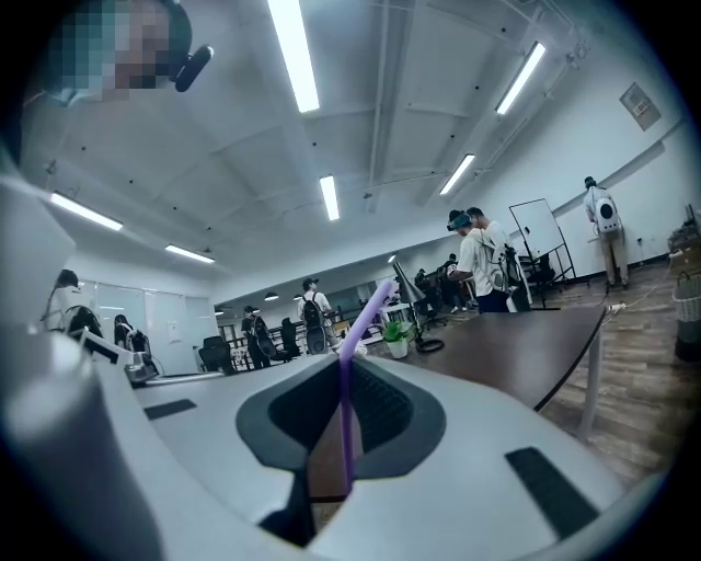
Input: What distance is the spot at pixel column 432, row 191 from the camera at?
Output: I'd estimate 362 cm.
Input: Camera-to-spot at pixel column 393, row 340 range?
Output: 80 cm, roughly.
Input: Compute the norm of the vector from the spot at pixel column 432, row 191 to the spot at pixel column 264, row 171.
Output: My estimate is 375 cm.
Input: What's the distance between the spot at pixel column 352, row 151 and the spot at pixel column 355, row 244?
Output: About 218 cm.
Input: Which is farther out, the spot at pixel column 450, row 274 or the spot at pixel column 264, row 171?
Output: The spot at pixel column 264, row 171 is further.
Input: If I'm looking through this camera, how far away is the spot at pixel column 342, row 173?
Output: 297 cm, roughly.
Input: Report the depth value at the spot at pixel column 355, row 244.
Output: Depth: 419 cm.
